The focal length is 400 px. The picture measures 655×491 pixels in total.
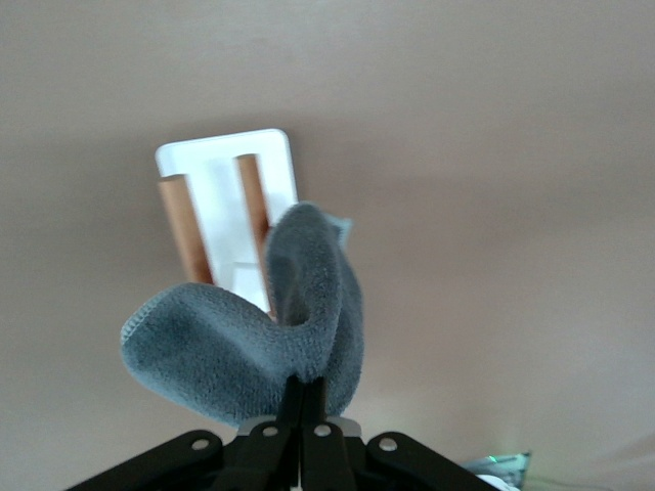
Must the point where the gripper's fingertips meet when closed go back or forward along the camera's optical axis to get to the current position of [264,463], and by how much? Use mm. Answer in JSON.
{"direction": "back", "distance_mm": 66}

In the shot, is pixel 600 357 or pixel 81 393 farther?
pixel 600 357

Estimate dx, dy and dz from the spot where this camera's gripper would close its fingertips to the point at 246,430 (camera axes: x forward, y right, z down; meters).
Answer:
(-0.042, -0.016, -0.006)

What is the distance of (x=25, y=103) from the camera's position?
29.4 cm

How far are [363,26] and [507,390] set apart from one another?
479 millimetres

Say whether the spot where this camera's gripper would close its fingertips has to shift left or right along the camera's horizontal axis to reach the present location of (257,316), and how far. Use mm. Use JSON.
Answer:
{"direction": "left", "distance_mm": 20}

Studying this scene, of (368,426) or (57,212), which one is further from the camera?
(368,426)

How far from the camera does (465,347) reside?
0.48 m

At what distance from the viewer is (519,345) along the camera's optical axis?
1.641ft

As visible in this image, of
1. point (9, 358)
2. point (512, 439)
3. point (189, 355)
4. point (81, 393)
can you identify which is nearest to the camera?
point (189, 355)

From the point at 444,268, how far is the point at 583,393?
1.105ft

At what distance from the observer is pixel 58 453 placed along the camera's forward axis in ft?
1.45

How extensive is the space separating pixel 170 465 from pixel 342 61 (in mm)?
308

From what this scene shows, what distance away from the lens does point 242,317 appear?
0.17 metres

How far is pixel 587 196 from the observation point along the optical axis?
0.42 metres

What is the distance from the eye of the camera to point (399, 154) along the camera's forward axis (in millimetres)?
364

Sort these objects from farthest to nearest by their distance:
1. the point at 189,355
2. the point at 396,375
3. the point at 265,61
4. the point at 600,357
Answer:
1. the point at 600,357
2. the point at 396,375
3. the point at 265,61
4. the point at 189,355

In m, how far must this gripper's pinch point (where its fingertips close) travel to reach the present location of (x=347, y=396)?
0.02

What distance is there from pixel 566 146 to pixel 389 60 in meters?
0.20

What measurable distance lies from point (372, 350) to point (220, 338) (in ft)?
1.04

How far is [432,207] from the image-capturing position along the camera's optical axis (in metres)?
0.39

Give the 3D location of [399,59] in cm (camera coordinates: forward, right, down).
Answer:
(32.8, 5.7, -15.8)

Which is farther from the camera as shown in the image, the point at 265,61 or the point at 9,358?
the point at 9,358

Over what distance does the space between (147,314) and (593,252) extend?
481mm

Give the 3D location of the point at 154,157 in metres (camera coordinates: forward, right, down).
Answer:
(0.326, -0.146, -0.077)

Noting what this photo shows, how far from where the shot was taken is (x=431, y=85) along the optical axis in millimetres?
342

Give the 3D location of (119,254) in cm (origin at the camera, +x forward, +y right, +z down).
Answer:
(35.6, -19.1, 0.4)
